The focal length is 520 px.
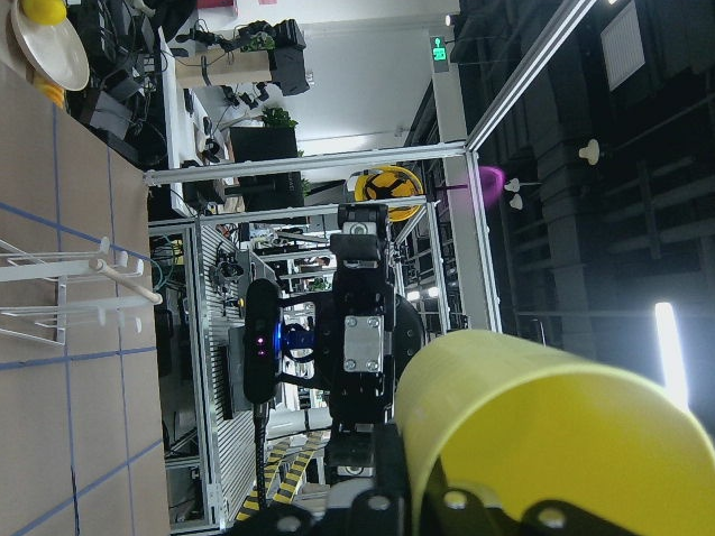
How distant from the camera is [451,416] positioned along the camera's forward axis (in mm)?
127

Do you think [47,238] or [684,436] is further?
[47,238]

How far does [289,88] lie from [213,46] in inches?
14.00

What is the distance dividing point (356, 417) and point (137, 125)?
4.325 ft

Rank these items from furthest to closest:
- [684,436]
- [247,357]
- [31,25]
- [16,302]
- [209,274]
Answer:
[209,274]
[31,25]
[16,302]
[247,357]
[684,436]

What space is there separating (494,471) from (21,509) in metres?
0.822

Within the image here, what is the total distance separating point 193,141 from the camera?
2.326m

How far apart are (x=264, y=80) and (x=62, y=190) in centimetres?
151.3

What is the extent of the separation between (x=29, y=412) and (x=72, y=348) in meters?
0.168

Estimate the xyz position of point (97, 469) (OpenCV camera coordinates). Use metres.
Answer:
(-0.497, 0.385, 0.994)

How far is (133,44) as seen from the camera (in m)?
1.256

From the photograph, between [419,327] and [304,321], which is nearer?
[419,327]

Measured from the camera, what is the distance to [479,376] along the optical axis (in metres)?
0.140

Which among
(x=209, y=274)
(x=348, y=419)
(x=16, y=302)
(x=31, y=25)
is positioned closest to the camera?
(x=348, y=419)

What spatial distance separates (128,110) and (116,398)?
2.313 feet

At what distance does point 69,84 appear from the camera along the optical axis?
108.7cm

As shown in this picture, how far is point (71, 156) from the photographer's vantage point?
102.4cm

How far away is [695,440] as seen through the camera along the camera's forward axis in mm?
135

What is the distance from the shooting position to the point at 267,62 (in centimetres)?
224.1

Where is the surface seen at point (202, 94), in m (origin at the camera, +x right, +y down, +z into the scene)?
(-0.746, -0.835, 2.515)

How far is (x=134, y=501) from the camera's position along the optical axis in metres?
1.150

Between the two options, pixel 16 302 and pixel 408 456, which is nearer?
pixel 408 456

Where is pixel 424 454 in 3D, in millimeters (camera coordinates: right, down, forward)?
(16, 45, 126)
